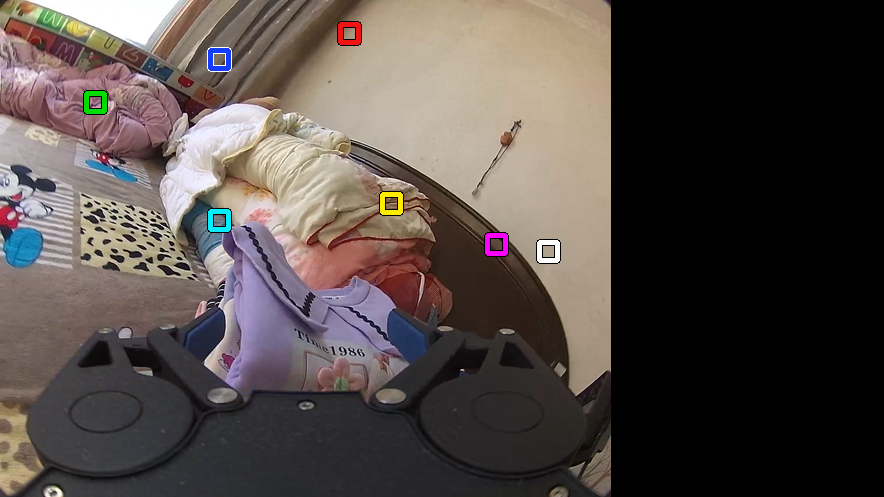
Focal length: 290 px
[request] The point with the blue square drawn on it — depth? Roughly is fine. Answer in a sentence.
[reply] As far as I can tell, the point with the blue square drawn on it is 121 cm from the camera.
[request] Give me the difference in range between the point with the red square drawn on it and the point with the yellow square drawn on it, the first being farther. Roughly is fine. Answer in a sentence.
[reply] Taking the point with the yellow square drawn on it as the reference, the point with the red square drawn on it is farther away by 72 cm.
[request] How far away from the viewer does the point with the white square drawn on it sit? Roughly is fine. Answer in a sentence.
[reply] The point with the white square drawn on it lies at roughly 73 cm from the camera.
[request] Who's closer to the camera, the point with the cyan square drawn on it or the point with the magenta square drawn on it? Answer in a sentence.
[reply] Checking the point with the cyan square drawn on it against the point with the magenta square drawn on it, the one with less depth is the point with the cyan square drawn on it.
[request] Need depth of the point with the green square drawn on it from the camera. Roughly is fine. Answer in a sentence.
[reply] From the viewpoint of this photo, the point with the green square drawn on it is 80 cm away.
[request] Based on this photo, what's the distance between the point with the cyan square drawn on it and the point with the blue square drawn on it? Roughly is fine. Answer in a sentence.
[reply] The point with the cyan square drawn on it and the point with the blue square drawn on it sit about 109 cm from each other.
